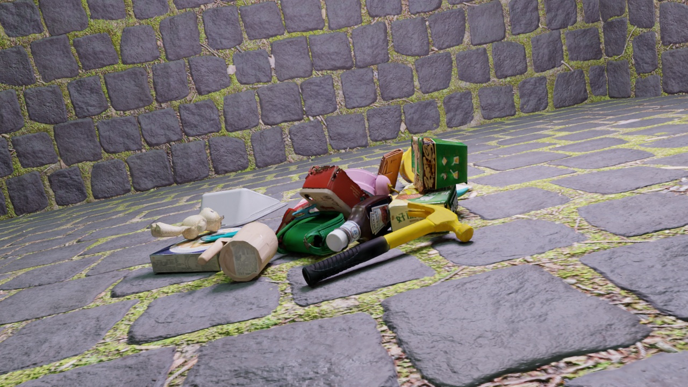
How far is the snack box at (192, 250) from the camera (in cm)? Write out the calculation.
Endpoints: (149, 254), (239, 229)
Real size ≈ 20.5 cm
Apparent size = √((239 − 149)² + (254 − 229)²) = 93 px
Focal length ≈ 490 px
Distance = focal length × real size / apparent size = 490 × 20.5 / 93 = 108.0 cm
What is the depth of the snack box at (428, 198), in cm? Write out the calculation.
Endpoints: (389, 212), (456, 191)
Real size ≈ 14.9 cm
Apparent size = √((456 − 389)² + (212 − 191)²) = 70 px
Distance = focal length × real size / apparent size = 490 × 14.9 / 70 = 104.3 cm
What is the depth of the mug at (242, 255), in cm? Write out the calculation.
Endpoints: (197, 261), (277, 239)
Real size ≈ 15.3 cm
Apparent size = √((277 − 197)² + (261 − 239)²) = 83 px
Distance = focal length × real size / apparent size = 490 × 15.3 / 83 = 90.3 cm
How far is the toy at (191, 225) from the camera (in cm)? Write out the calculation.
Endpoints: (153, 236), (223, 216)
Real size ≈ 16.1 cm
Apparent size = √((223 − 153)² + (236 − 216)²) = 73 px
Distance = focal length × real size / apparent size = 490 × 16.1 / 73 = 108.1 cm
